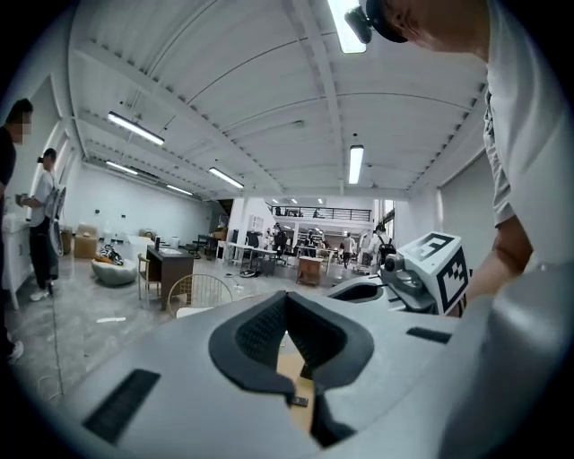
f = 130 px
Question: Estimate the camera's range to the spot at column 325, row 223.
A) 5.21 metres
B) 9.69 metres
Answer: A

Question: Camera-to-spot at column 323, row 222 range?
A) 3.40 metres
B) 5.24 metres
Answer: B

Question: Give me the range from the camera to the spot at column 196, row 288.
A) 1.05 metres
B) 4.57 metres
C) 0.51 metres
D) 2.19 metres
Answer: D

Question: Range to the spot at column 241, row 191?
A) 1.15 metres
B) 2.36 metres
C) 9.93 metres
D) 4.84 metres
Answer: D

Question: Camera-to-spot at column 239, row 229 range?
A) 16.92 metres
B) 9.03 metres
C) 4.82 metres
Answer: C

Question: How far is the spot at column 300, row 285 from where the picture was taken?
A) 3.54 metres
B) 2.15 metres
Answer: A

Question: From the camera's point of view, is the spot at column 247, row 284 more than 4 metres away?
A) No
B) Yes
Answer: A

